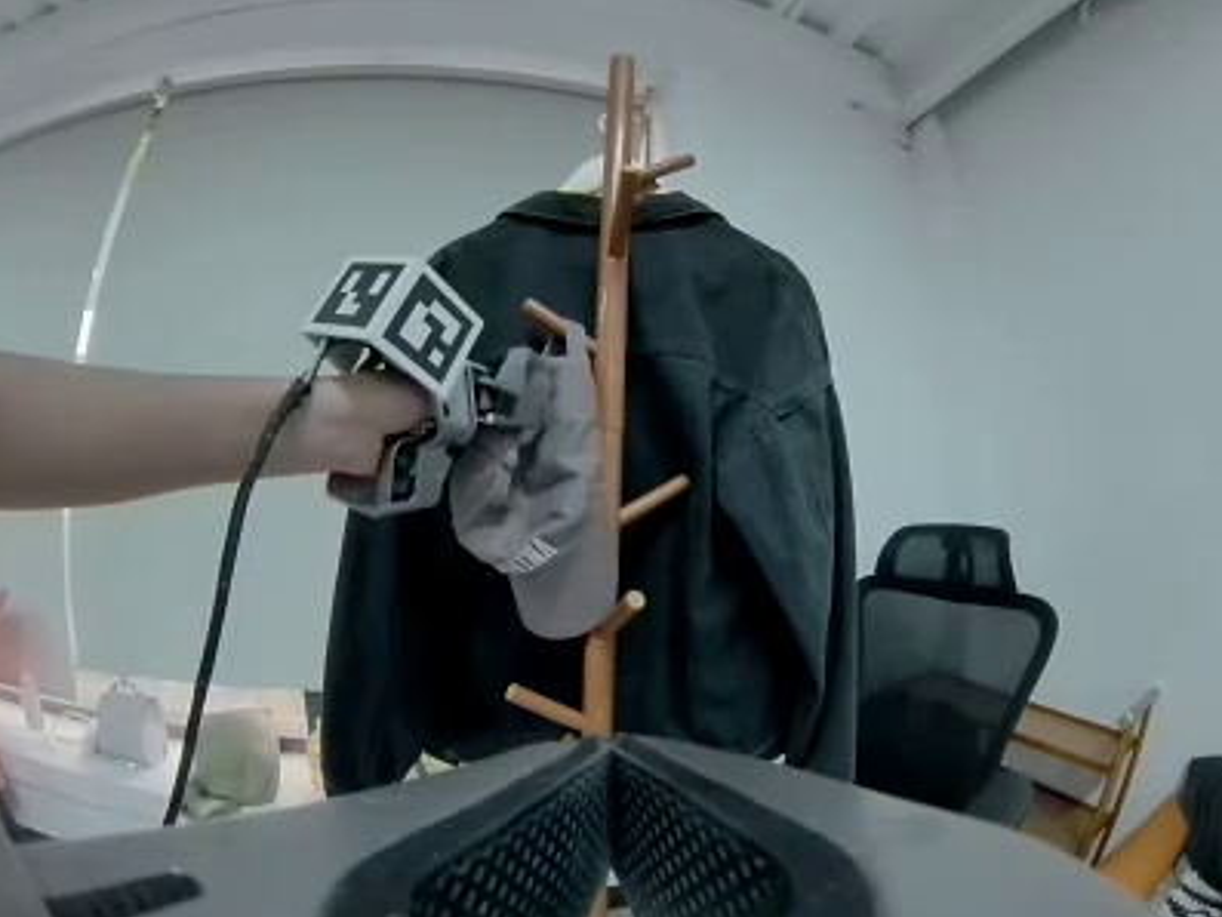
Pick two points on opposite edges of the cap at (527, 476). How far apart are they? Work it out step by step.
Real size ≈ 27.3 cm
Opposite edges: (509, 355), (551, 638)
Size in the image = √((551 - 509)² + (638 - 355)²) = 286 px
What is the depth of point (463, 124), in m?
1.193
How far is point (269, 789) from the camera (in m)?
0.957
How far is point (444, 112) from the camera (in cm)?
117.5
